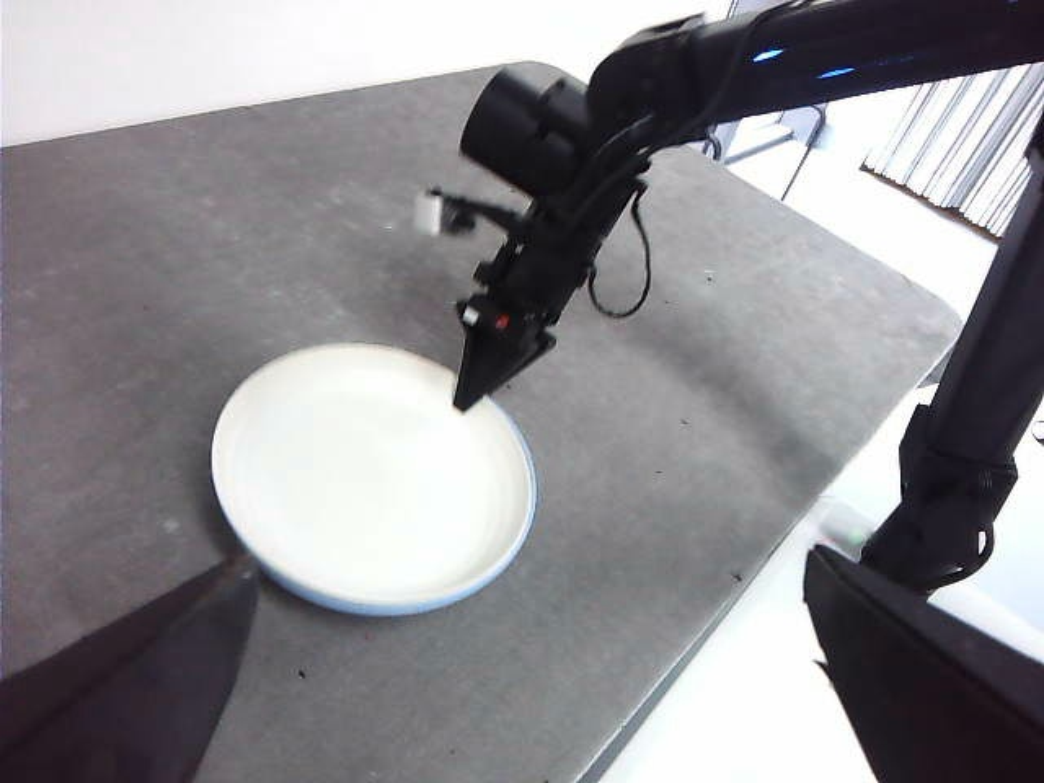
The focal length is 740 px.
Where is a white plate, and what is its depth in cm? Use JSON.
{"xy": [382, 501], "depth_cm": 51.5}
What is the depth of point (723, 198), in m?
1.039
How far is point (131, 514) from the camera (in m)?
0.484
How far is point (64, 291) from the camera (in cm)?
61.3
